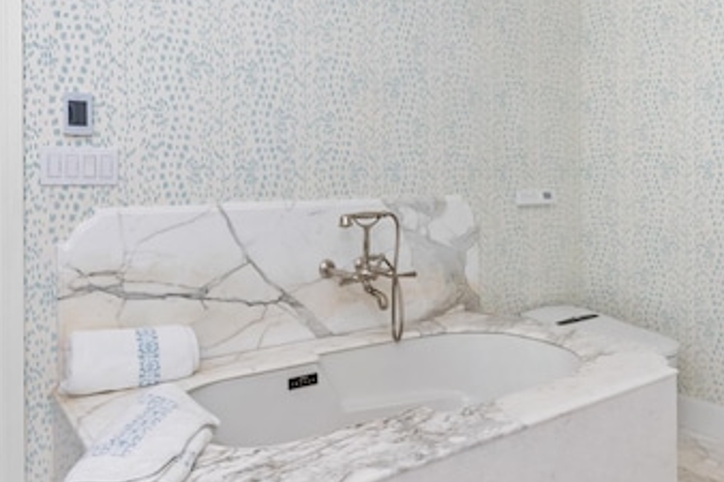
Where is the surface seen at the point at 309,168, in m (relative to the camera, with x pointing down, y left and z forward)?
(-0.27, 0.18, 2.18)

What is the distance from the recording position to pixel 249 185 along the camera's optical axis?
2.07 m

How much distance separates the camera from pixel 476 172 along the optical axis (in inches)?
102

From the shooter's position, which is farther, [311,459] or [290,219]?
[290,219]

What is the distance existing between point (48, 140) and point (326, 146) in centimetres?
88

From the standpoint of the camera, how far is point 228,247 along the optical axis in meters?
2.04

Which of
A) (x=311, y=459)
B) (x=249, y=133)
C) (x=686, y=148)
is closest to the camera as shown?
(x=311, y=459)

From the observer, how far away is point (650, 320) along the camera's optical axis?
108 inches

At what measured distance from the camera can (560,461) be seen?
1.50 metres

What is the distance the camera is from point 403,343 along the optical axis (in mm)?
2228

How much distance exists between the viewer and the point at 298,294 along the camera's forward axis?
7.19ft

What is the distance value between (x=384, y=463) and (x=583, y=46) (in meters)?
2.40

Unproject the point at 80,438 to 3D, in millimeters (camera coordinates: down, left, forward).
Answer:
(438, 630, 1466)

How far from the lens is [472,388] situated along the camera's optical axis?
2.29 metres

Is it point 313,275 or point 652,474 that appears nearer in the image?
point 652,474

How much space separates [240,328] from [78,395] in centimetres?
53

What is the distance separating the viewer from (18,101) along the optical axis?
1.69 meters

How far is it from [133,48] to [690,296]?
7.75 ft

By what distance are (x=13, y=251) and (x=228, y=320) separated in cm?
65

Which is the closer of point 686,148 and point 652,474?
point 652,474

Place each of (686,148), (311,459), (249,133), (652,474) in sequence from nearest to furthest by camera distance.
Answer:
(311,459) < (652,474) < (249,133) < (686,148)

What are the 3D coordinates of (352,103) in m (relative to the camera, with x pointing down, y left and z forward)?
(-0.51, 0.03, 2.25)

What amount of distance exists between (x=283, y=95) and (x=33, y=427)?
4.06 feet
